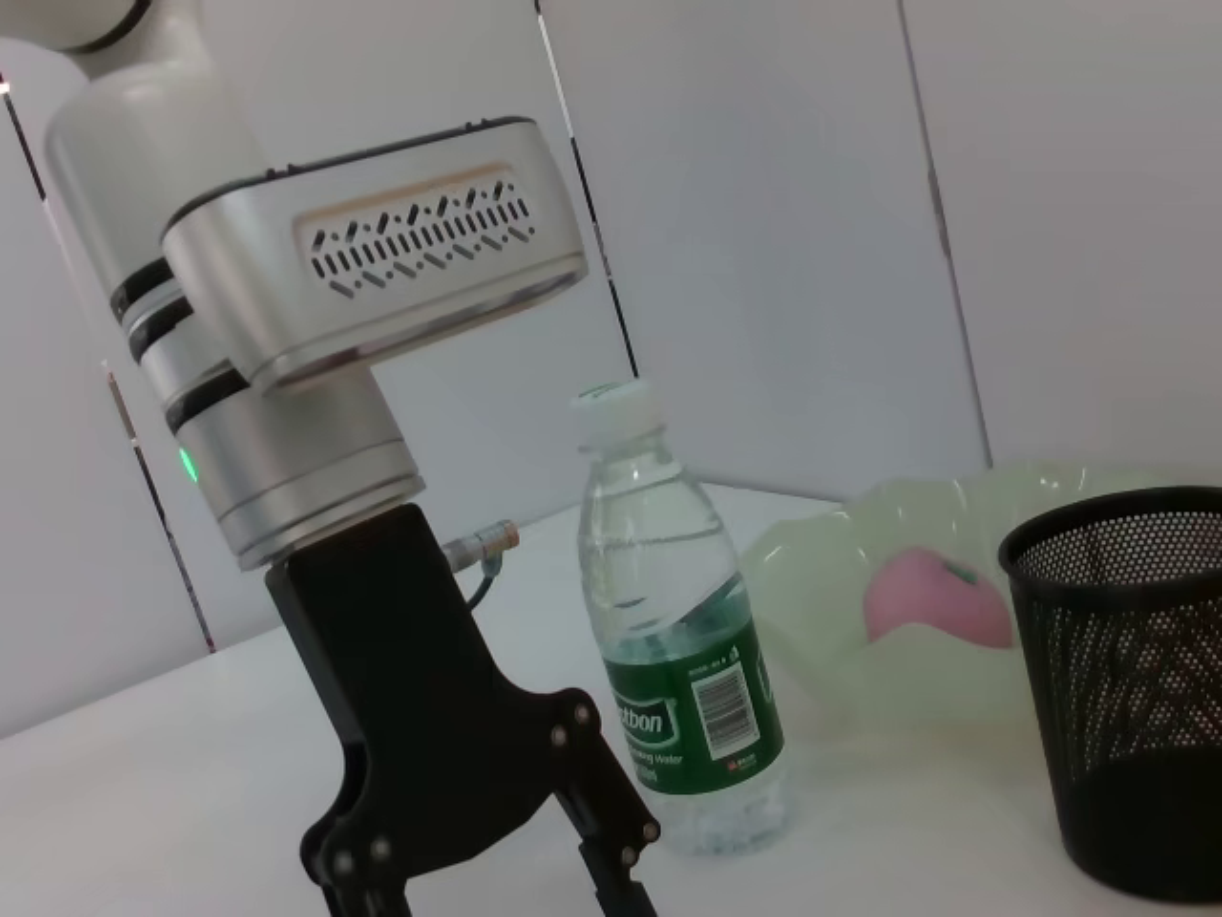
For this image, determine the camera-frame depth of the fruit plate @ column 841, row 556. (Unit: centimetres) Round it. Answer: around 61 centimetres
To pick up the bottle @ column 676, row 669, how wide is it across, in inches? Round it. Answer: around 2 inches
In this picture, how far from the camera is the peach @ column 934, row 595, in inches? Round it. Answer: around 20 inches
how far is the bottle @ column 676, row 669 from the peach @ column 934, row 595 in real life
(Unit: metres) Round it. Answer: around 0.15 metres
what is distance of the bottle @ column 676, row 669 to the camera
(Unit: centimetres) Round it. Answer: around 42 centimetres
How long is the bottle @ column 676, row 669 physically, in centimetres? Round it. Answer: around 18 centimetres
